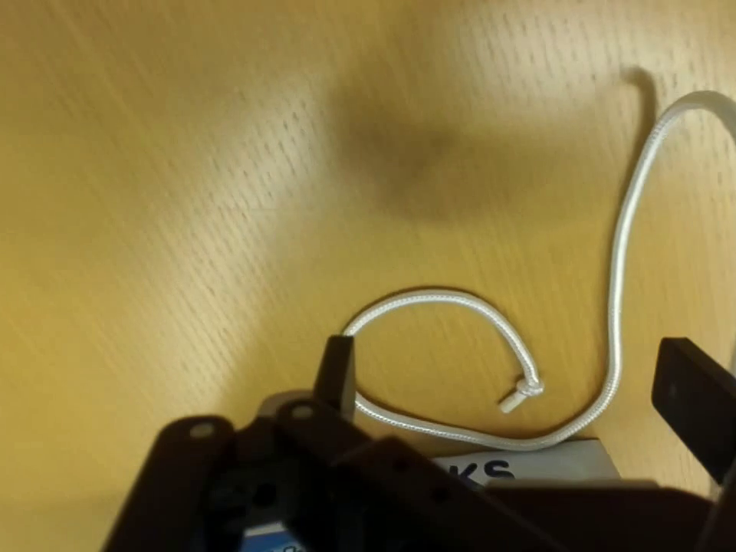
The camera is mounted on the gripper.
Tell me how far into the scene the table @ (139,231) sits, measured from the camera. 0.253 m
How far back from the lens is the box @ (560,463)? 0.296 m
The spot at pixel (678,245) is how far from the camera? 0.246 m
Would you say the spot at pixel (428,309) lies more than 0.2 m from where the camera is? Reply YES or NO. YES
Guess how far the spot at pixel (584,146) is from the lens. 0.227 m
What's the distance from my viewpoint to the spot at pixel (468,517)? 0.078 m
